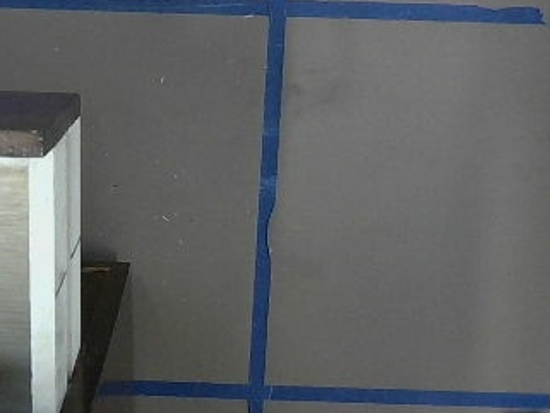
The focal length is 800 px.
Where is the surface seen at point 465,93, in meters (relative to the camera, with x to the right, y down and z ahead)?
(0.111, -0.067, 0.478)

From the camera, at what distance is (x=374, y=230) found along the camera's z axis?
1.623 feet

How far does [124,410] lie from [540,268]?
27.3 centimetres

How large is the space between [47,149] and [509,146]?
0.978 feet

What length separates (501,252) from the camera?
0.505 meters

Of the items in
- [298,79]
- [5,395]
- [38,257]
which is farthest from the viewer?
[298,79]

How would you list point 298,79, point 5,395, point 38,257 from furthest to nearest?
point 298,79 → point 5,395 → point 38,257

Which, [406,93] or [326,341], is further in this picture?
[326,341]

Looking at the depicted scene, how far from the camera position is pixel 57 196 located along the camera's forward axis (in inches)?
12.09

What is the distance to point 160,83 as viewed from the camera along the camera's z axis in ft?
1.511

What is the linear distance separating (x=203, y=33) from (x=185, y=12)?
15mm

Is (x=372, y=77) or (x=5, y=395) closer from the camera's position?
(x=5, y=395)

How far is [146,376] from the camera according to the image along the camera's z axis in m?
0.505

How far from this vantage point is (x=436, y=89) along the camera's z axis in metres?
0.476

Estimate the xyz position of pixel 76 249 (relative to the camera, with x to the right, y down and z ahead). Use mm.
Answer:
(-85, 19, 337)

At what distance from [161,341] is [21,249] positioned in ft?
0.548

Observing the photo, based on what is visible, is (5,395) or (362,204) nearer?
(5,395)

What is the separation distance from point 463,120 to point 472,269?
0.093 m

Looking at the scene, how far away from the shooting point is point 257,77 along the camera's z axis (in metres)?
0.465

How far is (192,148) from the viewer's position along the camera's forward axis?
18.58 inches

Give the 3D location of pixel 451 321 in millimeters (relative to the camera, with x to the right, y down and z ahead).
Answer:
(108, 70, 514)

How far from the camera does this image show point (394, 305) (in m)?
0.508

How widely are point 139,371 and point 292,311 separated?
0.338 ft
